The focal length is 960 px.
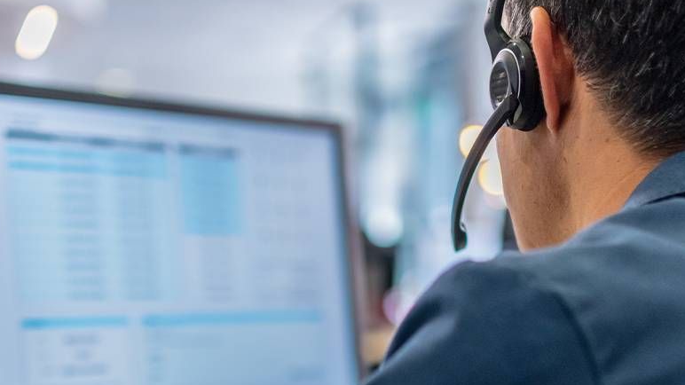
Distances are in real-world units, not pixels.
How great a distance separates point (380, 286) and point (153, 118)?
2052 mm

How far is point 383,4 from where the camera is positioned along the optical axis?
27.2 feet

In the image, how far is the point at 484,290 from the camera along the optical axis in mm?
459

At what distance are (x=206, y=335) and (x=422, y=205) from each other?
8492mm

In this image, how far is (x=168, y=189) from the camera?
40.2 inches

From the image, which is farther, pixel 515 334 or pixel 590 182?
pixel 590 182

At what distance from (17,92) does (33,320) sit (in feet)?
0.70

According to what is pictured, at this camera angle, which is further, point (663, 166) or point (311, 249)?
point (311, 249)

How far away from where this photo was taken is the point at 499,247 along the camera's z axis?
2.73m

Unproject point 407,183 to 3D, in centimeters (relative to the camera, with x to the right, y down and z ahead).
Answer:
(66, -9, 976)

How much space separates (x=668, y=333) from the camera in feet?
1.43

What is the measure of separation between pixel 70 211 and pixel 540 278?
62 cm

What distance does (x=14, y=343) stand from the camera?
89 centimetres

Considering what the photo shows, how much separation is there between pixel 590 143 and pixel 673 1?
11 centimetres

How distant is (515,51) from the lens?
67 centimetres

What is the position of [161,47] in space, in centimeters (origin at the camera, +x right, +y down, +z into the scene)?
(-174, -140, 955)

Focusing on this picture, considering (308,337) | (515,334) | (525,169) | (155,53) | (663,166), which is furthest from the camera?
(155,53)

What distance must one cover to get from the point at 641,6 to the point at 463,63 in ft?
26.3

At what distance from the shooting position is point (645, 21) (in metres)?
0.56

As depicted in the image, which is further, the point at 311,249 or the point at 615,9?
the point at 311,249

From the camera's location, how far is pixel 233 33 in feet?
30.2

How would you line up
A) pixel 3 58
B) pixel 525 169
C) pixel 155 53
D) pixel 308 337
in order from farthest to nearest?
pixel 155 53 → pixel 3 58 → pixel 308 337 → pixel 525 169

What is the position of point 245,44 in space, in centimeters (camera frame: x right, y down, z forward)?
(-95, -145, 965)
